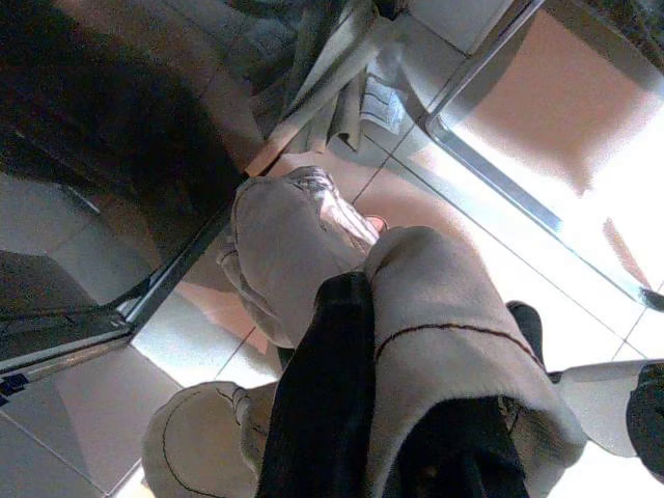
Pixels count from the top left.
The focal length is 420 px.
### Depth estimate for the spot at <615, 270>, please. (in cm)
Approximately 69.5 centimeters.

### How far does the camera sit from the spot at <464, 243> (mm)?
Approximately 689 millimeters.

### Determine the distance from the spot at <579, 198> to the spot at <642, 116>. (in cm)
Approximately 17.2 centimeters.

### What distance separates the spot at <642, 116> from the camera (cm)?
Approximately 69.8 centimeters.

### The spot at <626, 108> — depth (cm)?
Approximately 69.7 centimeters.

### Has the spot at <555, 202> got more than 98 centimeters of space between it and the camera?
No.

